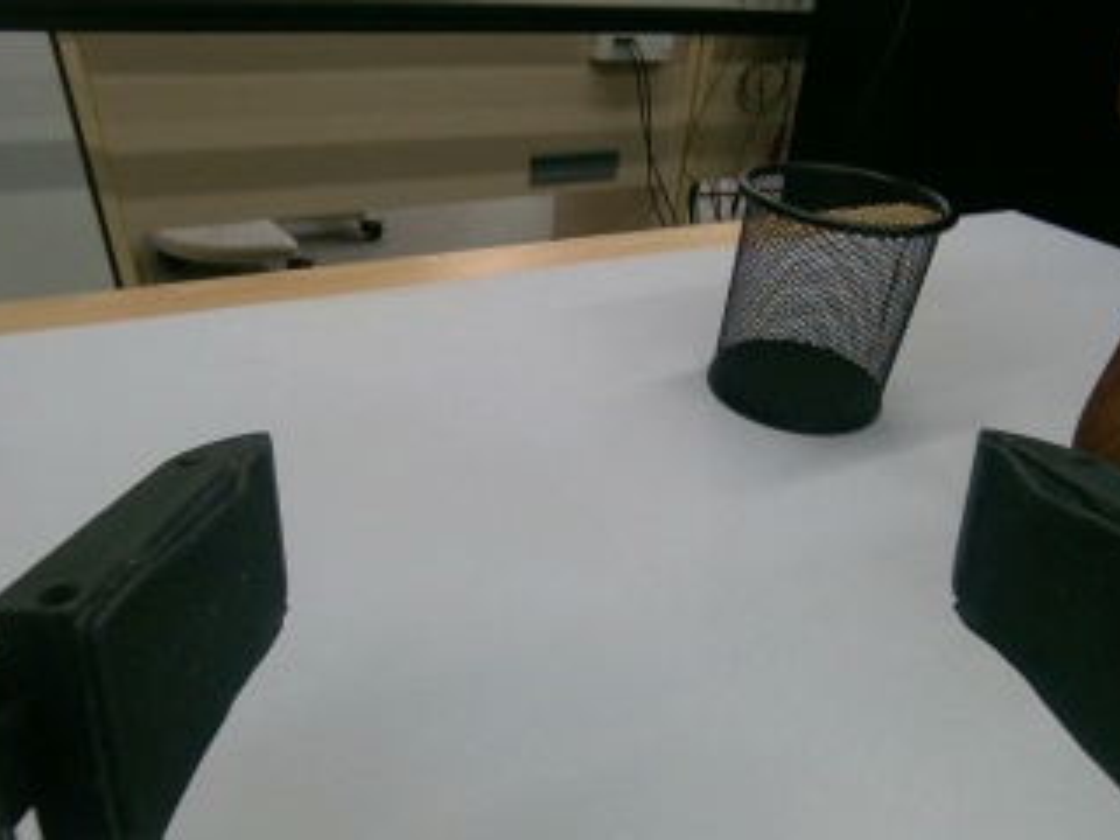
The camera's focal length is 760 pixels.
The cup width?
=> Probably around 7.1 centimeters.
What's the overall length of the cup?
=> Somewhere around 12.5 centimeters.
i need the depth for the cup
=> 28.9 centimeters or so.
